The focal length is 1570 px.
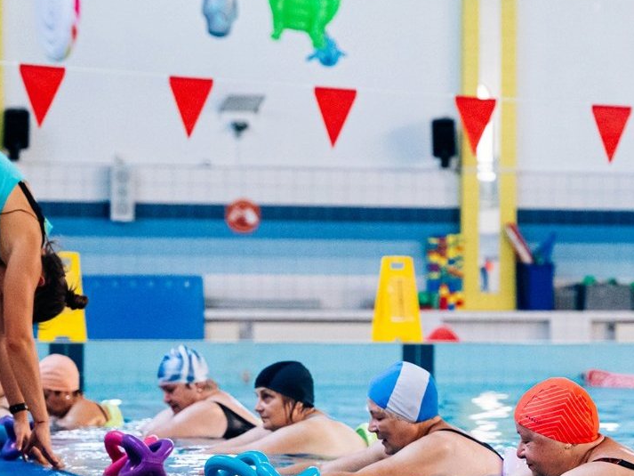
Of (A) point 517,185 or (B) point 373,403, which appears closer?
(B) point 373,403

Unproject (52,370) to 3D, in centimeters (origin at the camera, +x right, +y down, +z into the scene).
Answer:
(-130, 65, 780)

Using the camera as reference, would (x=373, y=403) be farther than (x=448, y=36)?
No

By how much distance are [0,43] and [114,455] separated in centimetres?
1149

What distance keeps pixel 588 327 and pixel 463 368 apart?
335 cm

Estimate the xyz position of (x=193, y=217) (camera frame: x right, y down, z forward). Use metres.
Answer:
(-1.28, -0.21, 16.44)

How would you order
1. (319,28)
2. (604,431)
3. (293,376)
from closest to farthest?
(293,376)
(604,431)
(319,28)

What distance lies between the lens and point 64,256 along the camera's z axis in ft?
44.5

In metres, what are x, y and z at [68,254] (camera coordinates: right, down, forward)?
(-2.08, 0.14, 13.35)

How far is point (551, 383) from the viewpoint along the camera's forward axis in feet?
15.0

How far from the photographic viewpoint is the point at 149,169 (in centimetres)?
1638

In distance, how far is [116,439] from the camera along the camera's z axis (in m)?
5.33

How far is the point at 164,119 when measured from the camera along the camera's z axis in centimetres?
1651

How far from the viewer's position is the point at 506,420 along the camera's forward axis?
9163 mm

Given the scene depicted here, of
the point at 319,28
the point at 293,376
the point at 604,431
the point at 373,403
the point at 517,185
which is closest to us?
the point at 373,403

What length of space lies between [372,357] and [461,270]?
3898 millimetres

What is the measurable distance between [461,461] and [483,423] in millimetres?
3708

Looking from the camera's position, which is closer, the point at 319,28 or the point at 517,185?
the point at 319,28

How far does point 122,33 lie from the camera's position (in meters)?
16.4

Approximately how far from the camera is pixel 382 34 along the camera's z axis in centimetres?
1693

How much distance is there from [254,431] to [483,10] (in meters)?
11.2

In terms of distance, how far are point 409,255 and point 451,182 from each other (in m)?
0.90

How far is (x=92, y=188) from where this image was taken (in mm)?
16283
